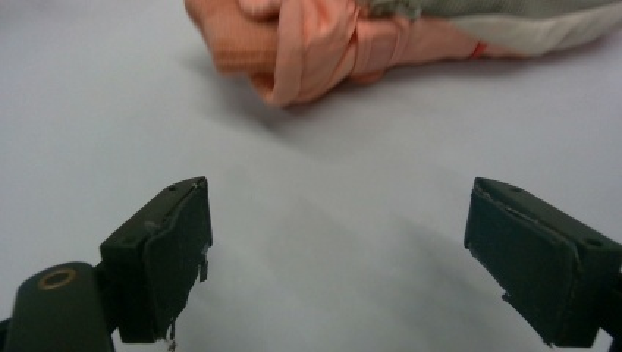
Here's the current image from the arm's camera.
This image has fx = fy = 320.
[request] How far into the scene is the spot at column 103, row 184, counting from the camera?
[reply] Estimated at 14.6 centimeters.
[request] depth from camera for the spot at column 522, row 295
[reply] Roughly 7.3 centimeters from the viewpoint.
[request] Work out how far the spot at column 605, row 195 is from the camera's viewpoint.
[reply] About 12.8 centimeters from the camera.
